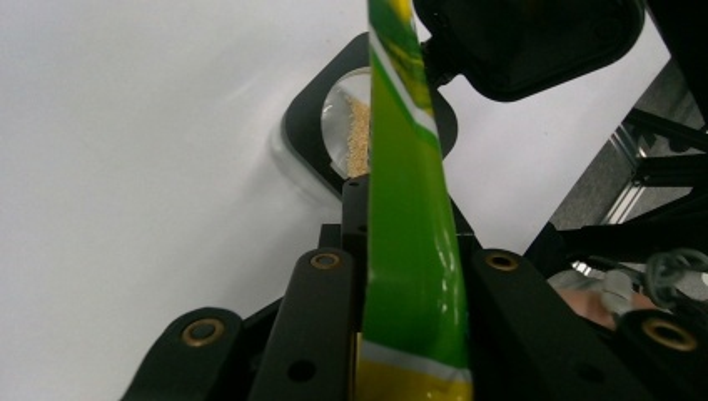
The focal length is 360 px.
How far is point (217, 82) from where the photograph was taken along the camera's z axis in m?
0.23

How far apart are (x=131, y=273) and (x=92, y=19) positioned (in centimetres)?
14.6

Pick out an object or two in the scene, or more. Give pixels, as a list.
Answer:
- small black-rimmed container [351,136]

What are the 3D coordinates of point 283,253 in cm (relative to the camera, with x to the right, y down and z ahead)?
(-4.8, 3.5, 24.4)

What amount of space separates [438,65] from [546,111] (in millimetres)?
180

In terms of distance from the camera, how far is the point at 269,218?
24.0 centimetres

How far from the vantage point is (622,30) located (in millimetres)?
123

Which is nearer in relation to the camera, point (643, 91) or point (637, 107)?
point (643, 91)

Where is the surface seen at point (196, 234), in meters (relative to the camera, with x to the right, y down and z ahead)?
(-0.098, 0.021, 0.225)

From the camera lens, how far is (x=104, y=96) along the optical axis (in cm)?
20.5

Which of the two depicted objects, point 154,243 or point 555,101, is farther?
point 555,101

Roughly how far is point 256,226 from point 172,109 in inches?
3.43

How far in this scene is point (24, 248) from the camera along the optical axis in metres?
0.20

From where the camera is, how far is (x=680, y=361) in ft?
0.18

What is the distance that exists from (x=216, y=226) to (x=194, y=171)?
37mm

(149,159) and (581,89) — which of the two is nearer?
(149,159)

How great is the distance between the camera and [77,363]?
8.13 inches

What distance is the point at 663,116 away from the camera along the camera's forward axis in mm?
1270
